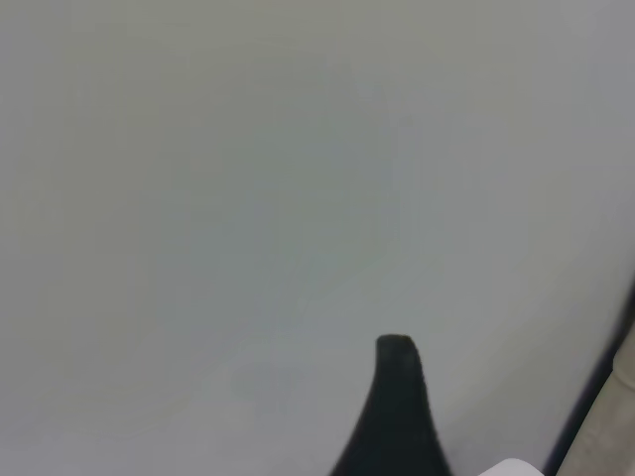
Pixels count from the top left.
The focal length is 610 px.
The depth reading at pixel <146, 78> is 27.9 centimetres.
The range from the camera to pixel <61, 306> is 29.7 centimetres.
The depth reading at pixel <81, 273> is 29.6 centimetres.
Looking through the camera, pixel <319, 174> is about 35.2 centimetres away.
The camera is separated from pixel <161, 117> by 28.9 centimetres.
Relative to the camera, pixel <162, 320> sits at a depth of 33.0 centimetres.
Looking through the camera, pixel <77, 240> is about 29.0 centimetres away.
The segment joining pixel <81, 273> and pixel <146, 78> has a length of 9.8 centimetres.
